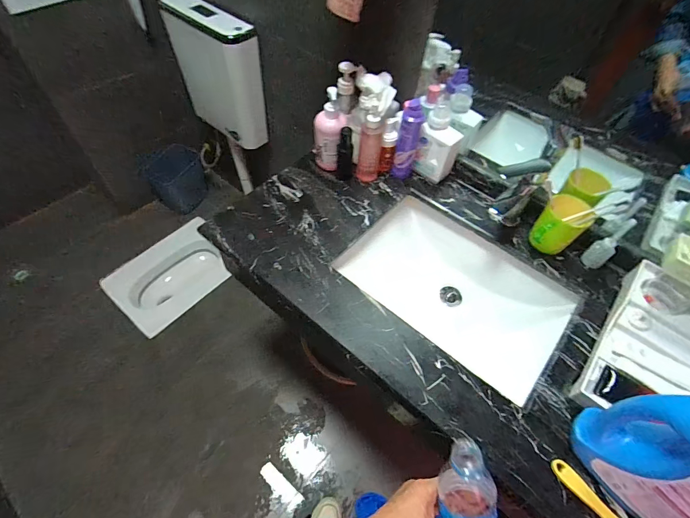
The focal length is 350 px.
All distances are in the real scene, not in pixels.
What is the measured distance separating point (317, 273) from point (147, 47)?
122.8 centimetres

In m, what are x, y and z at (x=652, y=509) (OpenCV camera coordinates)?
(0.388, 0.315, 0.445)

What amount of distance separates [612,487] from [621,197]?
46.1cm

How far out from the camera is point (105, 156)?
4.559ft

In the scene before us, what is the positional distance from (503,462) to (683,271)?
0.413 meters

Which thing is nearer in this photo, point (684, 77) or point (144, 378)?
point (684, 77)

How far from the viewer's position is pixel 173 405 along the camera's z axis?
1136mm

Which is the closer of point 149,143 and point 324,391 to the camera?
point 324,391

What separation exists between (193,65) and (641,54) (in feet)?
4.471

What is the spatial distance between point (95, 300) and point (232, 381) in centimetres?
66.2

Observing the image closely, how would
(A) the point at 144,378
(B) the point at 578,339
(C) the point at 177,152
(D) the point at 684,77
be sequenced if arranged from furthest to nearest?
(C) the point at 177,152, (A) the point at 144,378, (D) the point at 684,77, (B) the point at 578,339

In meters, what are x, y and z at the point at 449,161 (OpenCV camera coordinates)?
(0.235, -0.220, 0.798)

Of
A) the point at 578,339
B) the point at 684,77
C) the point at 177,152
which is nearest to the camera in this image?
the point at 578,339

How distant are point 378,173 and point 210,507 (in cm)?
106.0

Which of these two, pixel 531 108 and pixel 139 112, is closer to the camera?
pixel 531 108

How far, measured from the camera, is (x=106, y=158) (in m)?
1.395

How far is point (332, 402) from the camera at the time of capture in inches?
48.88

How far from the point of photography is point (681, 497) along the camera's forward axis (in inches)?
15.97

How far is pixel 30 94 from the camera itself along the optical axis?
1158 mm

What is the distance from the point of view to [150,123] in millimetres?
1447

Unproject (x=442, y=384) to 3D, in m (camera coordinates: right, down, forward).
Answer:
(0.161, 0.206, 0.581)

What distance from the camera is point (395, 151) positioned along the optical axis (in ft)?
2.643

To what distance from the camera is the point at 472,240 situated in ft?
2.854
